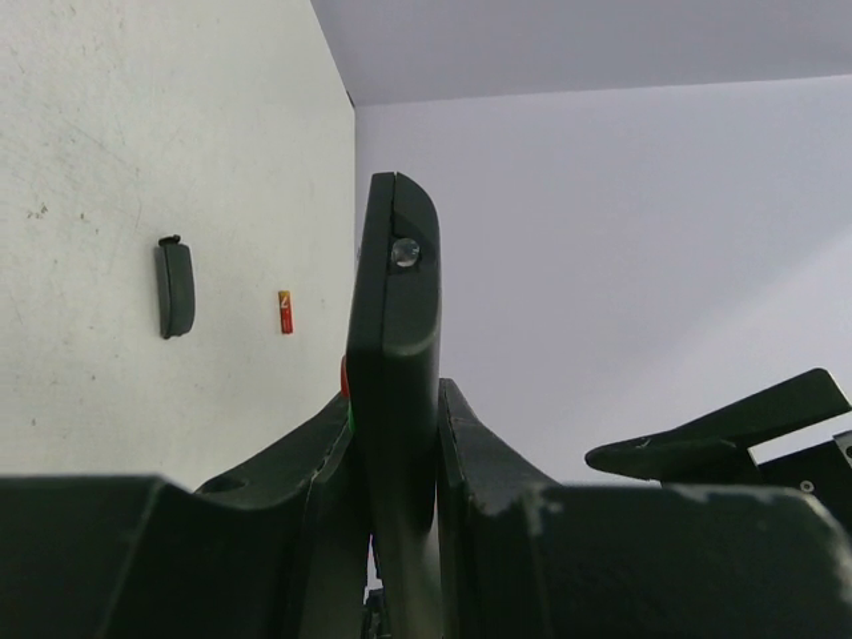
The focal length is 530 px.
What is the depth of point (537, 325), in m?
0.861
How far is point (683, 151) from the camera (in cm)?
88.1
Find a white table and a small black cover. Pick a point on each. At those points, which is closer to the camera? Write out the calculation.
White table: at (107, 160), depth: about 27.4 cm
Small black cover: at (175, 286), depth: about 31.5 cm
Compare the depths: 27.4 < 31.5
Closer: white table
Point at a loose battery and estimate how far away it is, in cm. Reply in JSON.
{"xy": [285, 312], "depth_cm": 52.2}
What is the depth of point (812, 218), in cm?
83.5
